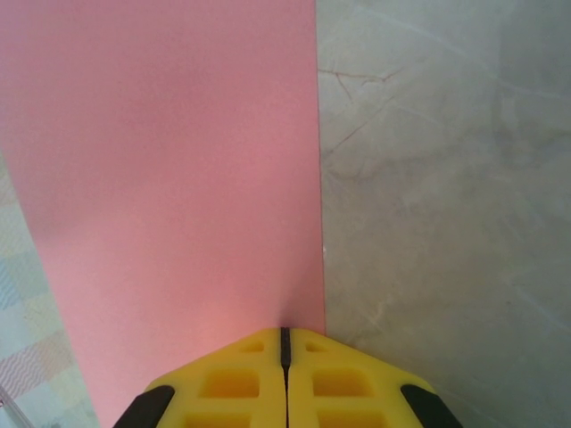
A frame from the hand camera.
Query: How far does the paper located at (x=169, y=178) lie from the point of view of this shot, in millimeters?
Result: 100mm
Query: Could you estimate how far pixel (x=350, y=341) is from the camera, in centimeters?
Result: 8.1cm
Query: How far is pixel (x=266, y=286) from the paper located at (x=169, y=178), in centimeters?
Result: 4.1cm
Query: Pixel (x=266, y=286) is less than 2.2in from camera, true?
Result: no
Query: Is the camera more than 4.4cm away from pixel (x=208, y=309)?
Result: yes
